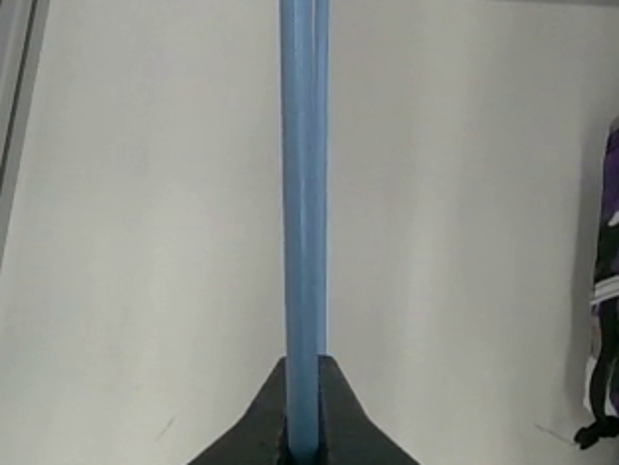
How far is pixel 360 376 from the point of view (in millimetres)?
480

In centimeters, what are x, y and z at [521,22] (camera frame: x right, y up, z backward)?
(15.2, 15.0, -56.1)

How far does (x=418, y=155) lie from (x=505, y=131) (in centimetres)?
6.2

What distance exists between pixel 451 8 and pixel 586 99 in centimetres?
11.8

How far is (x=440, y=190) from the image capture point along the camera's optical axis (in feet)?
1.707

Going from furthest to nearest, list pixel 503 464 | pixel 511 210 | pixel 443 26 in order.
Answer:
1. pixel 443 26
2. pixel 511 210
3. pixel 503 464

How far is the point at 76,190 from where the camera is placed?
54.4cm

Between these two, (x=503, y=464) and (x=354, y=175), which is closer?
(x=503, y=464)

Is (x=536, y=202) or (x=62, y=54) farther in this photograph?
(x=62, y=54)

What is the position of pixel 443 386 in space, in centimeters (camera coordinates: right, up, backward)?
(8.3, -9.6, -47.3)

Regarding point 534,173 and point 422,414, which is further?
point 534,173

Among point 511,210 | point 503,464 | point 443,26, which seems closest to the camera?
point 503,464

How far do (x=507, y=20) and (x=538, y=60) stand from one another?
3.9 centimetres

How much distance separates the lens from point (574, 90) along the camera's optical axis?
0.539 m

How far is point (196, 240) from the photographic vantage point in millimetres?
523

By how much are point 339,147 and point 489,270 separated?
5.22 inches

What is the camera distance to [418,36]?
0.565 meters

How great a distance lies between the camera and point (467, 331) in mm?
485

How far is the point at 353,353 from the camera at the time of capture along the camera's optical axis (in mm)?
486

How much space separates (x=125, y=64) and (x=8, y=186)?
0.407 feet

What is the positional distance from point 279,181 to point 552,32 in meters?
0.222

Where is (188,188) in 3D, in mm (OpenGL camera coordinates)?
(-83, 30, -537)

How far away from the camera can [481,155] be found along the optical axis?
1.729 feet
